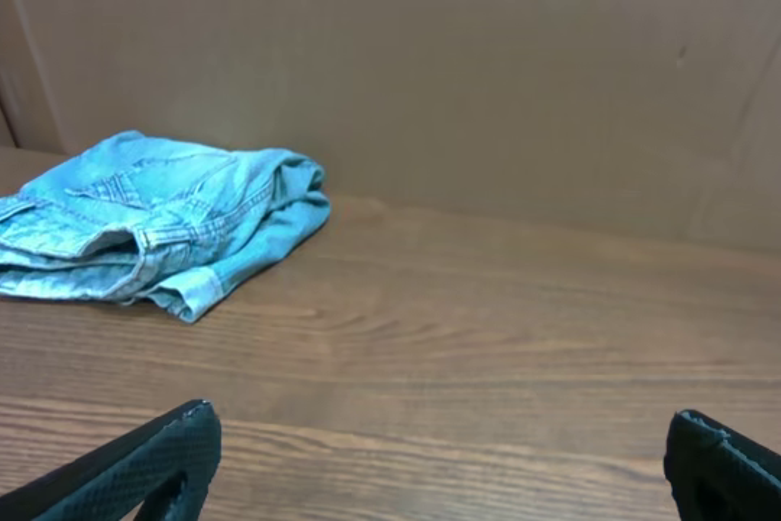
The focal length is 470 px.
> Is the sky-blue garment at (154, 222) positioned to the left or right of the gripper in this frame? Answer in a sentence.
The sky-blue garment at (154, 222) lies to the gripper's left.
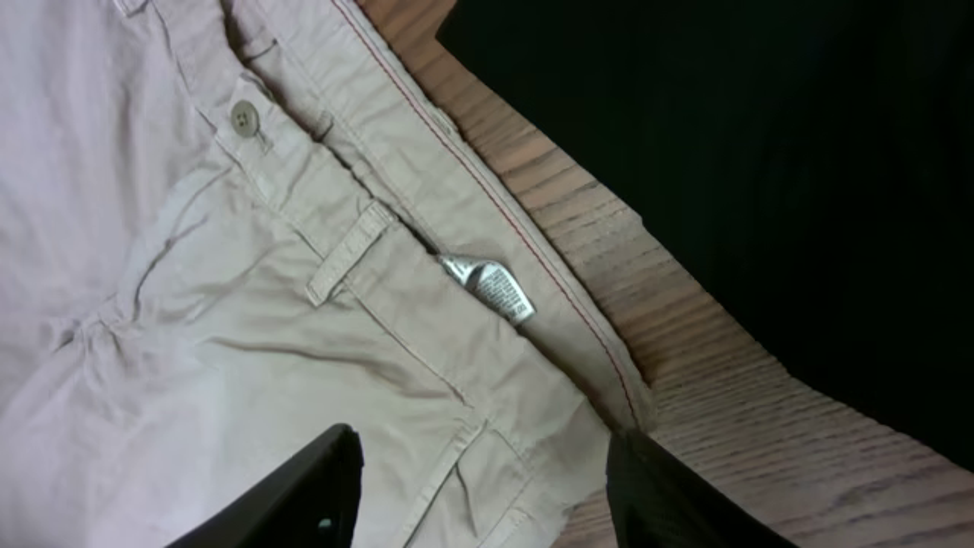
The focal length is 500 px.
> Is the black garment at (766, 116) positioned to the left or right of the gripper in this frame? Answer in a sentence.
The black garment at (766, 116) lies to the gripper's right.
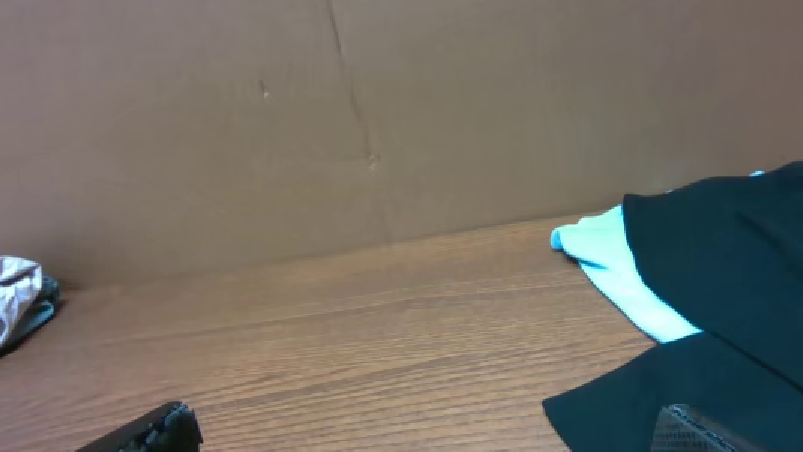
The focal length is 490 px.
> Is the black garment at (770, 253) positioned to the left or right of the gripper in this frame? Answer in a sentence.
The black garment at (770, 253) lies to the gripper's right.
